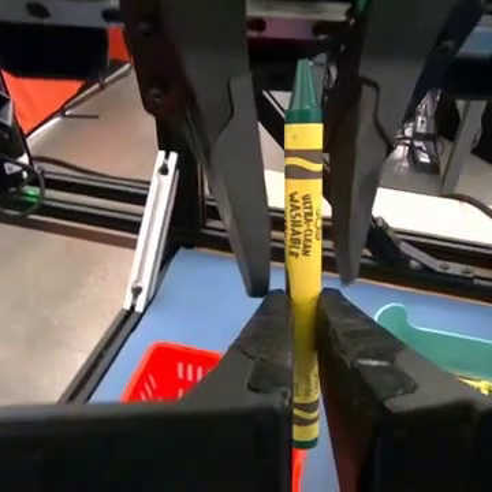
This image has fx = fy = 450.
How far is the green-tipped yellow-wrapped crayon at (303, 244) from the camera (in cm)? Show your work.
Actual span ≈ 8.7 cm
Edge pixels: (303, 60), (303, 447)
Apparent span = 447 - 60 = 387 px
Distance from the camera = focal length × actual span / apparent span = 450 × 8.7 / 387 = 10.1 cm
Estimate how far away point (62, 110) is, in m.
2.668
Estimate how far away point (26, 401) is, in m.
1.199
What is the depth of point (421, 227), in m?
0.511
